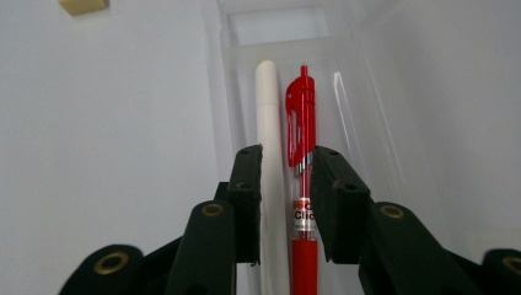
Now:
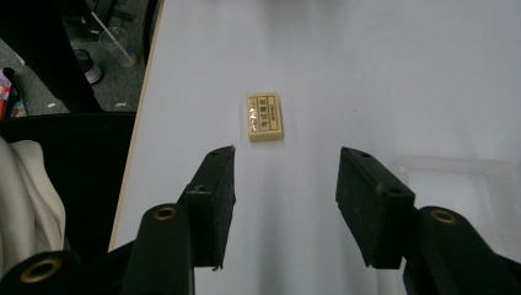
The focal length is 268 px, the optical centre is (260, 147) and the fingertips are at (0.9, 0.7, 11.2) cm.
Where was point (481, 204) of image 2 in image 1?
[317, 32]
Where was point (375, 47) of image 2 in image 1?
out of view
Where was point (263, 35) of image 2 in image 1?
out of view
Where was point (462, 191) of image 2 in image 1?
[299, 23]
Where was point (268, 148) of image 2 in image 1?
[93, 19]
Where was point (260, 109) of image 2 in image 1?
out of view
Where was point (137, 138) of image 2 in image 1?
out of view
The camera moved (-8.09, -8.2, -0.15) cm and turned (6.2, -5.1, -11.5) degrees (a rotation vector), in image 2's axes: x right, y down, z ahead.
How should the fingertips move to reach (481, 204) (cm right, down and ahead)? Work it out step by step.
Same point in image 1: (317, 32)
Lens distortion: small
With the camera's turn undone = (317, 32) rotated by (-6.2, 5.1, 11.5) degrees = (359, 78)
Parallax in y = 78 − 204 = -126 px
Pixels from centre = 78 − 147 = -69 px
Depth = (focal length × move down − pixels from centre × move ahead) / parallax = (268 × (-8.2) − (-69) × (-0.15)) / (-126) = (-2197.6 − 10.35) / (-126) = -2207.95 / (-126) = 17.5 cm
Right of the camera ≈ 14.6 cm
Down from the camera ≈ 3.8 cm
Offset = (right, down, depth) − fingertips = (14.6, 3.8, 17.5) − (0.9, 0.7, 11.2) = (13.7, 3.1, 6.3) cm
If I closed now, would that point be between the fingertips? no
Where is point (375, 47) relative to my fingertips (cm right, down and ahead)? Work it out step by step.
Same point in image 1: out of view, so can't triangulate
Depth by eye ≈ 22.5 cm
Right of the camera ≈ 9.8 cm
Down from the camera ≈ -8.5 cm
Offset = (right, down, depth) − fingertips = (9.8, -8.5, 22.5) − (0.9, 0.7, 11.2) = (8.9, -9.2, 11.3) cm
If I closed now, would that point be between the fingertips? no
